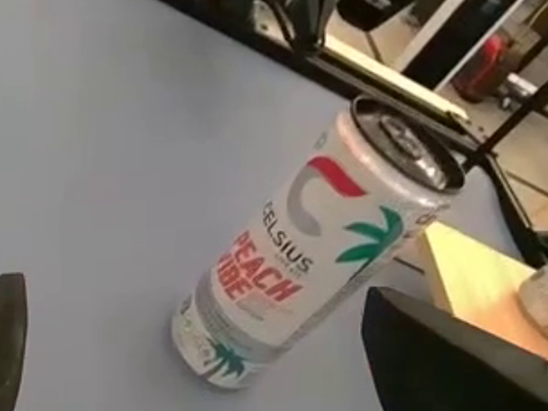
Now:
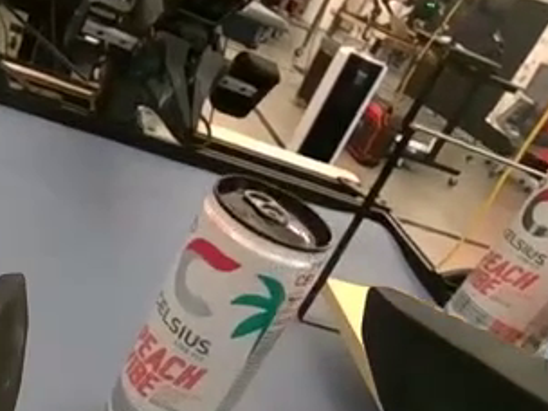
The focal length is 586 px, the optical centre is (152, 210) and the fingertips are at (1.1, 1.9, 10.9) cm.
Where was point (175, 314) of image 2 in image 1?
[282, 228]
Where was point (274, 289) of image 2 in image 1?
[393, 223]
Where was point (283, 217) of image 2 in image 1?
[417, 151]
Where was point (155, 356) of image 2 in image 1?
[252, 263]
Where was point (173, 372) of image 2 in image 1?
[267, 282]
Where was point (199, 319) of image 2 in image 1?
[306, 238]
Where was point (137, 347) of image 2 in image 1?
[234, 250]
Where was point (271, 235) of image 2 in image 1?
[404, 168]
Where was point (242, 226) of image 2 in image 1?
[376, 153]
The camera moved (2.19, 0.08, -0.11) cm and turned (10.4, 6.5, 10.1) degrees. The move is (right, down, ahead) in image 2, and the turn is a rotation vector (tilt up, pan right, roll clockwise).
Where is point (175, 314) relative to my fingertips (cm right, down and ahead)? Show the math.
In image 1: (282, 228)
Lens distortion: small
Without the rotation = (282, 228) rotated by (-10.4, -6.5, -10.1) degrees = (226, 317)
Disparity in x = 226 - 175 = 51 px
Pixels from centre = 226 - 152 = 74 px
Depth = (focal length * move right - pixels from centre * move ahead) / disparity = (586 * 2.19 - 74 * (-0.11)) / 51 = (1283.34 - (-8.14)) / 51 = 1291.48 / 51 = 25.3 cm
Right of the camera = (x - centre x) * depth / focal length = (175 - 152) * 25.3 / 586 = 1.0 cm
Down from the camera = (y - centre y) * depth / focal length = (314 - 210) * 25.3 / 586 = 4.5 cm
From the fingertips = (right, down, depth) - fingertips = (1.0, 4.5, 25.3) - (1.1, 1.9, 10.9) = (-0.1, 2.6, 14.4) cm
If I closed now, would that point be between the fingertips? no
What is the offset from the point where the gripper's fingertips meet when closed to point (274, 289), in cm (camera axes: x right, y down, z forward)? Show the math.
In image 1: (393, 223)
Lens distortion: small
Without the rotation = (393, 223) rotated by (-10.4, -6.5, -10.1) degrees = (329, 292)
Disparity in x = 329 - 274 = 55 px
Pixels from centre = 329 - 152 = 177 px
Depth = (focal length * move right - pixels from centre * move ahead) / disparity = (586 * 2.19 - 177 * (-0.11)) / 55 = (1283.34 - (-19.47)) / 55 = 1302.81 / 55 = 23.7 cm
Right of the camera = (x - centre x) * depth / focal length = (274 - 152) * 23.7 / 586 = 4.9 cm
Down from the camera = (y - centre y) * depth / focal length = (289 - 210) * 23.7 / 586 = 3.2 cm
From the fingertips = (right, down, depth) - fingertips = (4.9, 3.2, 23.7) - (1.1, 1.9, 10.9) = (3.8, 1.3, 12.8) cm
If I closed now, would that point be between the fingertips? no
